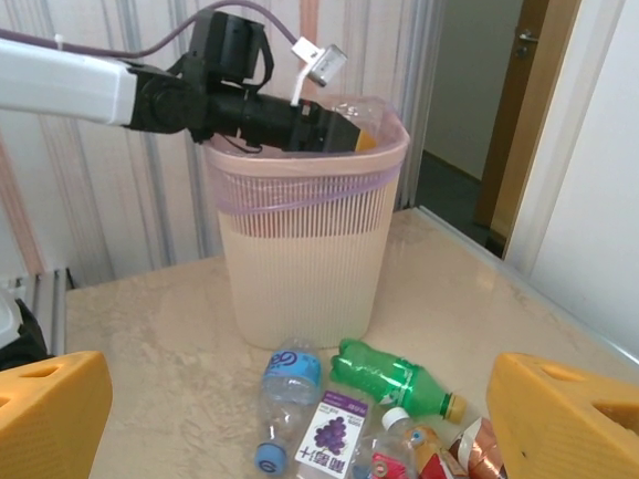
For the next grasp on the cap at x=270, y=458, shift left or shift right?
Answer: Left
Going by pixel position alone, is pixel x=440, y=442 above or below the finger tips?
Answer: Below
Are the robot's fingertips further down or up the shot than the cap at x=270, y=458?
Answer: Up
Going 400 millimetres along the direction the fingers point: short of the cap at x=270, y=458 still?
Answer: No
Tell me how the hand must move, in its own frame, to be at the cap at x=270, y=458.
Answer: Left 30 millimetres, down 351 millimetres, forward 216 millimetres
